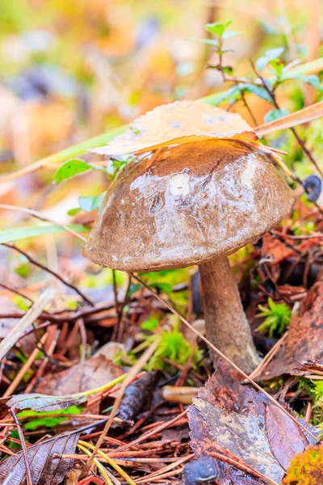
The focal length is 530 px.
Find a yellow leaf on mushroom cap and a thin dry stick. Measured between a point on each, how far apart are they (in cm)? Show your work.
Yellow leaf on mushroom cap: at (178, 128), depth ≈ 16.2 cm
Thin dry stick: at (224, 357), depth ≈ 17.3 cm
Difference across the image ≈ 7.3 cm
Depth difference = 17.3 − 16.2 = 1.1 cm
Total distance = √(difference across the image² + depth difference²) = √(7.3² + 1.1²) = 7.4 cm
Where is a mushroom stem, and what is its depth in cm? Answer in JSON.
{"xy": [226, 314], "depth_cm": 19.7}
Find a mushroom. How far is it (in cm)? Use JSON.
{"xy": [193, 216], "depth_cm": 15.7}
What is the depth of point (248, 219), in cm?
15.8
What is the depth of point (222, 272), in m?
0.191
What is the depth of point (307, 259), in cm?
22.4
